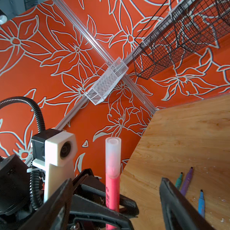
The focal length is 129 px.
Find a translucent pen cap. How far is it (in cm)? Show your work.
Location: (113, 157)
Edge pixels: (113, 137), (113, 177)
Span in the image = 177 − 137 = 40 px
Physical span ≈ 3.8 cm
Distance = focal length × physical span / span in the image = 129 × 3.8 / 40 = 12.3 cm
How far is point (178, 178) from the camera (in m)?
0.456
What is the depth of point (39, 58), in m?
0.684
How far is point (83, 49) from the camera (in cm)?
80.5
